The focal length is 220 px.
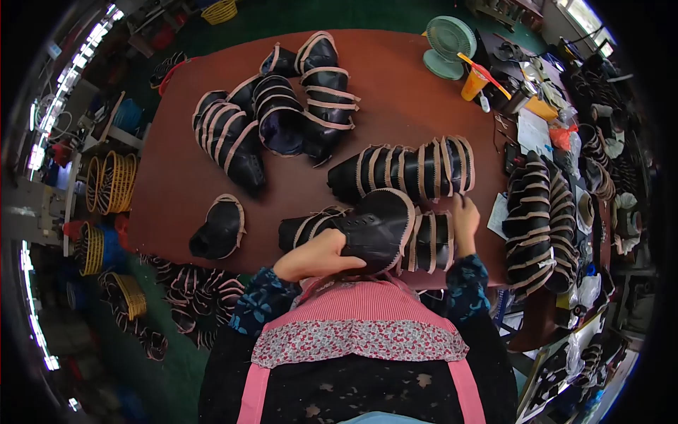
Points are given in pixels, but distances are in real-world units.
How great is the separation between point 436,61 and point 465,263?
87.8cm

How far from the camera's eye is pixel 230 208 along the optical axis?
0.70 m

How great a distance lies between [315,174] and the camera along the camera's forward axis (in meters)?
0.72

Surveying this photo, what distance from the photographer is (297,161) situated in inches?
28.83

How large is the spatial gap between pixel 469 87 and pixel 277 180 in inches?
33.63

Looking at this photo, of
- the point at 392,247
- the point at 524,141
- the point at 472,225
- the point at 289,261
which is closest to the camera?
the point at 289,261

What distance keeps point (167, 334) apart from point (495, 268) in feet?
8.24

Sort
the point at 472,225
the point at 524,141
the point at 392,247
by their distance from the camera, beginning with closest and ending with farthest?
1. the point at 392,247
2. the point at 472,225
3. the point at 524,141

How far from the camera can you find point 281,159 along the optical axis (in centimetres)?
73.4

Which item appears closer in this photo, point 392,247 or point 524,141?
point 392,247

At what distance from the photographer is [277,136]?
726 millimetres

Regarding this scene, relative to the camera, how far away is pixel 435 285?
68.8cm

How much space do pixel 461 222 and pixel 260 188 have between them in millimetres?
625

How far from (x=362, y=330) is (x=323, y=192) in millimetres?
528

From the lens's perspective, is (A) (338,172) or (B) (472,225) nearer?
(B) (472,225)

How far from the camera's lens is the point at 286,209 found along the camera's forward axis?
708mm

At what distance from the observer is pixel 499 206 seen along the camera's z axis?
63.7 cm

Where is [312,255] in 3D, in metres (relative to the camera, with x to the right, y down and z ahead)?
(-0.031, 0.055, 0.338)

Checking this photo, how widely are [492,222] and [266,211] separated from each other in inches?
31.83

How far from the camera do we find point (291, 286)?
1.130ft

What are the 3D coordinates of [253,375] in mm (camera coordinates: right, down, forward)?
(-92, 179, 193)

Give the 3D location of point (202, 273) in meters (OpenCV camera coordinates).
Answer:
(-0.852, 0.345, 1.214)
